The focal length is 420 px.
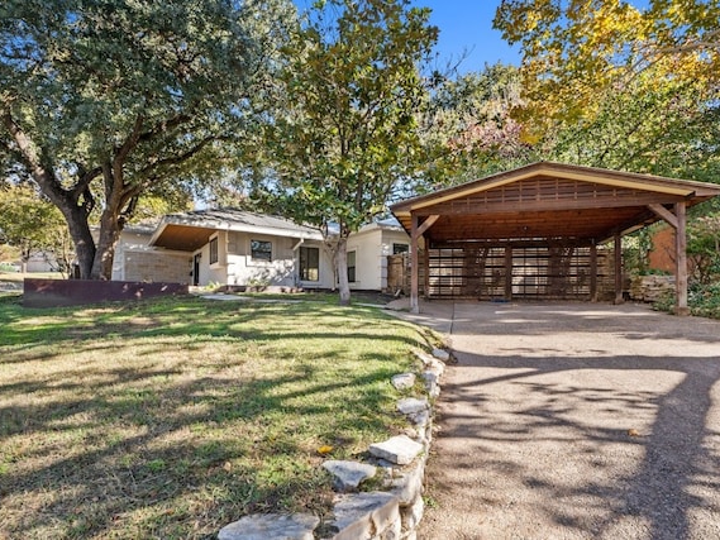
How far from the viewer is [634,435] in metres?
2.93

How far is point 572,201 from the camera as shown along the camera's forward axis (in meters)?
8.27

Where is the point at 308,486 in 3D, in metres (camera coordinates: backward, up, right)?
(-1.91, -0.99, -0.24)

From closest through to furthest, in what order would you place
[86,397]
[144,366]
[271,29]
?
[86,397], [144,366], [271,29]

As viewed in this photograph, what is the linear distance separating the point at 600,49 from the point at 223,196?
41.0 ft

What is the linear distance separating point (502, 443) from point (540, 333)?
377 cm

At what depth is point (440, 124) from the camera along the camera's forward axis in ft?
33.5

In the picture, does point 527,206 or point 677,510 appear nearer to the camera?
point 677,510

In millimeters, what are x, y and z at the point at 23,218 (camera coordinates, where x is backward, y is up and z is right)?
(-18297, 2275, -14783)

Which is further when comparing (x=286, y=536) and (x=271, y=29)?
(x=271, y=29)

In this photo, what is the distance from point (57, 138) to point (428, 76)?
8.07m

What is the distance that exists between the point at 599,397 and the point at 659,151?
499 inches

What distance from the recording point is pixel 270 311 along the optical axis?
7.30 metres

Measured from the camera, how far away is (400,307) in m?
9.33

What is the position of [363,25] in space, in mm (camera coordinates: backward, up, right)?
(-8197, 4762, 73)

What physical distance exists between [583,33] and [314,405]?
977cm

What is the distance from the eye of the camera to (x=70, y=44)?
762 cm

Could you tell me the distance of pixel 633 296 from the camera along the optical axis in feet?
37.3

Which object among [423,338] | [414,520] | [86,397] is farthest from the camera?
[423,338]

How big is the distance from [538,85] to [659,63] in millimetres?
3965

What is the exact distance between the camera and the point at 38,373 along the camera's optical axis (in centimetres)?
356

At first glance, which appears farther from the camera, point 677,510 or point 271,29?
point 271,29

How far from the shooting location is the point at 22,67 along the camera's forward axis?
812 cm
